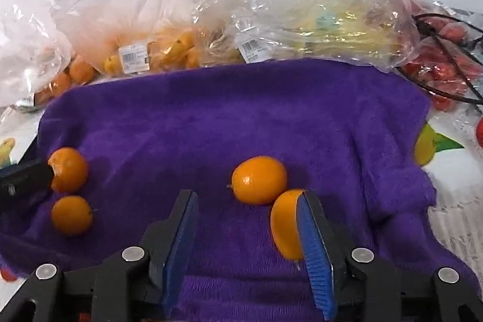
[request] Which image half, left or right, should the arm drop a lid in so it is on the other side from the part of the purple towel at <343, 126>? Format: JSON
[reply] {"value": "left"}
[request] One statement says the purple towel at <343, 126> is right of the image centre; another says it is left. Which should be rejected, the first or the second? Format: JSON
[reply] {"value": "the second"}
